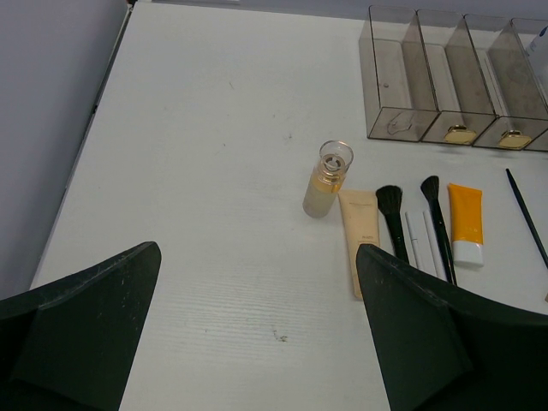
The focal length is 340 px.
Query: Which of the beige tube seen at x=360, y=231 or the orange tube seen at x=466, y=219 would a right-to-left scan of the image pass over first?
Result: the orange tube
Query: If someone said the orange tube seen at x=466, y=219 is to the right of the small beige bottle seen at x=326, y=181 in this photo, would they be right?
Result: yes
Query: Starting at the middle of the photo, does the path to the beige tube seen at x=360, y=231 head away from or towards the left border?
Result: away from
